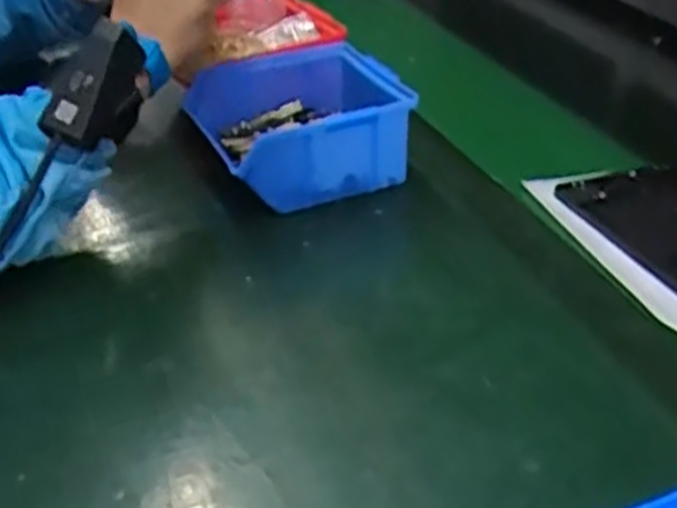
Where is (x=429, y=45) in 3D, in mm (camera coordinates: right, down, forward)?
(116, -268, 1106)

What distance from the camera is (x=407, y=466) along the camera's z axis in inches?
15.37

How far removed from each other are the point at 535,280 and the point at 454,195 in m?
0.113

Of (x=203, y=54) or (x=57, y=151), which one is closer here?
(x=57, y=151)

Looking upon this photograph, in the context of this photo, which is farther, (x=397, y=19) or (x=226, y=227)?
(x=397, y=19)

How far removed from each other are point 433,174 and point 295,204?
0.105 metres

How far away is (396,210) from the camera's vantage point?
0.587 meters

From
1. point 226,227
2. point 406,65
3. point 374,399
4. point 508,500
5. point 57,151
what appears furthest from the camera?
point 406,65

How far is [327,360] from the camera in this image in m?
0.459

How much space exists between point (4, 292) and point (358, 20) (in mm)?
673

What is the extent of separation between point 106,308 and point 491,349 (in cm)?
22.0

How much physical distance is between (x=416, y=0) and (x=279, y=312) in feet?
2.434

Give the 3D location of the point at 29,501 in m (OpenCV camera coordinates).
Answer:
(-0.137, 0.109, 0.378)

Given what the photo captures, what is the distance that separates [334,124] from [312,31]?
0.584 feet

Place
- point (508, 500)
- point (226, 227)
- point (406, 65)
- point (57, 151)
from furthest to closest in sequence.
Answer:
point (406, 65)
point (226, 227)
point (57, 151)
point (508, 500)

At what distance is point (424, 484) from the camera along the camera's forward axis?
0.382 metres

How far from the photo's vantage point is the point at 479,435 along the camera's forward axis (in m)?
0.411

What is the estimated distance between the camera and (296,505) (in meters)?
0.367

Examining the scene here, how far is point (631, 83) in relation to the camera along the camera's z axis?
3.241 feet

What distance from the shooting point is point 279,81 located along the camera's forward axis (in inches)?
25.23

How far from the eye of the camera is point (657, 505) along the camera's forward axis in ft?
0.908

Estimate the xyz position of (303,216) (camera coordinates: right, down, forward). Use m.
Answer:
(-0.023, -0.025, 0.568)

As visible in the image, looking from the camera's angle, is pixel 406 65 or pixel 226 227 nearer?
pixel 226 227
